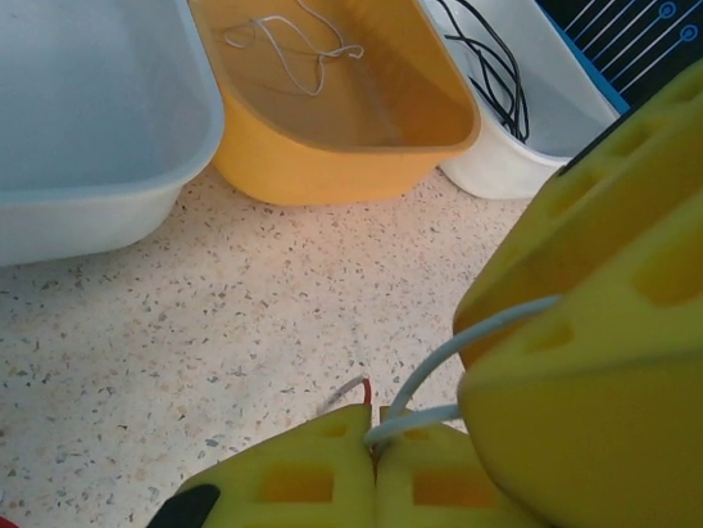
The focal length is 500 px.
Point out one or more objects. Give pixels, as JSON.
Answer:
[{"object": "whitish cable", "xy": [286, 43]}]

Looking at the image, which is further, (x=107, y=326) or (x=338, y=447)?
(x=107, y=326)

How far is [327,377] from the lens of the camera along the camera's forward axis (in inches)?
9.57

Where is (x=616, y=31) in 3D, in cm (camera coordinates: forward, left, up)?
(60.0, -33.1, 29.0)

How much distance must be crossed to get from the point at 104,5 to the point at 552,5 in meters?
0.577

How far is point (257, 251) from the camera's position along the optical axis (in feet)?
0.852

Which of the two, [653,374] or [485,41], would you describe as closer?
[653,374]

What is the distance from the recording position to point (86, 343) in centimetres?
20.3

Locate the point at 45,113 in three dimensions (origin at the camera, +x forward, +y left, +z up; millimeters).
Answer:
(241, 147, 72)

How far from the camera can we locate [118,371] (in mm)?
204

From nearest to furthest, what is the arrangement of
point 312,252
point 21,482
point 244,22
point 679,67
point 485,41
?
point 21,482
point 312,252
point 244,22
point 485,41
point 679,67

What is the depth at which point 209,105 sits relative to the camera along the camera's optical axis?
0.205m

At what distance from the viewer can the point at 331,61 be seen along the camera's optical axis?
360mm

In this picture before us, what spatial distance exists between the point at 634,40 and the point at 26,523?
717 mm

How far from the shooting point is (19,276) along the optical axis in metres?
0.205

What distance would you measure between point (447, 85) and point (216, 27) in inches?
6.05

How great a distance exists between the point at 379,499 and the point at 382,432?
1.6 centimetres

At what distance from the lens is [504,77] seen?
1.512 ft
